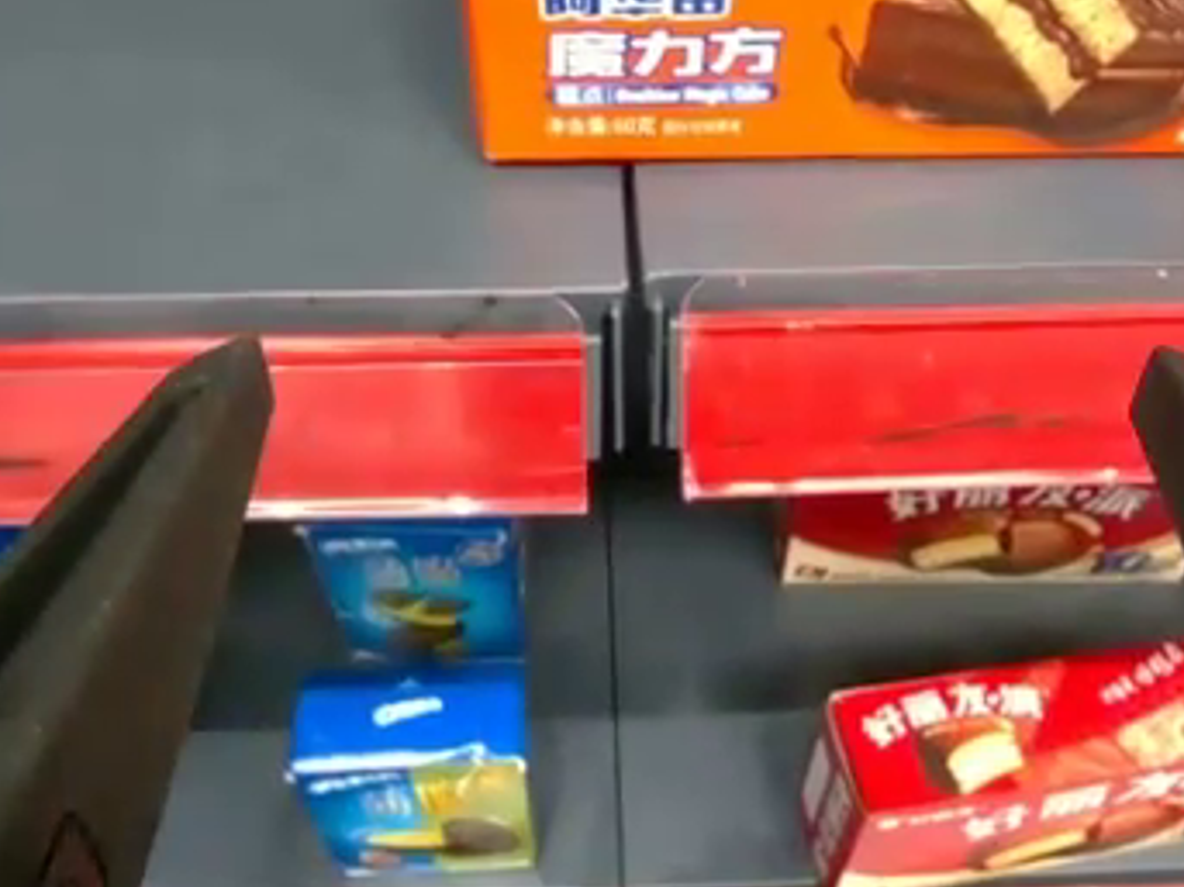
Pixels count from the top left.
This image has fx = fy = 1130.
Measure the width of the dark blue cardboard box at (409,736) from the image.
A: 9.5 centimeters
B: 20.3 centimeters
A: 9.5 centimeters
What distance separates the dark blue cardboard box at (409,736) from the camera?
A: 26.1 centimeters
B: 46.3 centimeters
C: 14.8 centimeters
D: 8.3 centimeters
B: 46.3 centimeters
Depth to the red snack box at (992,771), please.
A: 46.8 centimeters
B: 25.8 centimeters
A: 46.8 centimeters
